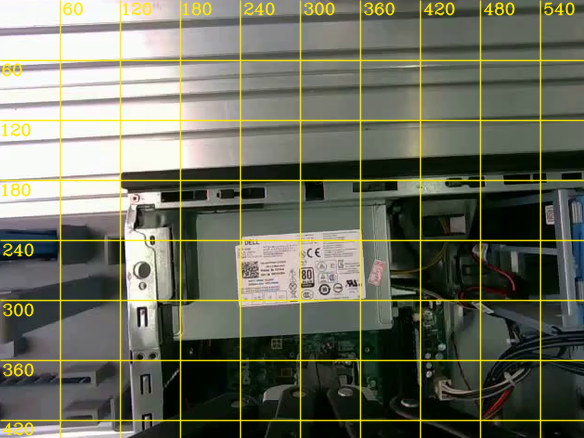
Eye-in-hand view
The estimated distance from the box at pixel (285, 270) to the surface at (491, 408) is 24 centimeters.
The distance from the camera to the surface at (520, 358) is 31 centimeters.
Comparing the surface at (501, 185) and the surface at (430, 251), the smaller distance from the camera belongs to the surface at (501, 185).
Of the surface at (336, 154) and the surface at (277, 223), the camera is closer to the surface at (277, 223).
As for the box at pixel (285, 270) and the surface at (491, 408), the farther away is the surface at (491, 408).
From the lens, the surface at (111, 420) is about 33 centimeters away.
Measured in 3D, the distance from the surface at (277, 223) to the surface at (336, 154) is 19 centimeters.
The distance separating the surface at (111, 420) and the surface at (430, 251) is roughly 34 centimeters.
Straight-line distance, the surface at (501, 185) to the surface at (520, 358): 18 centimeters.
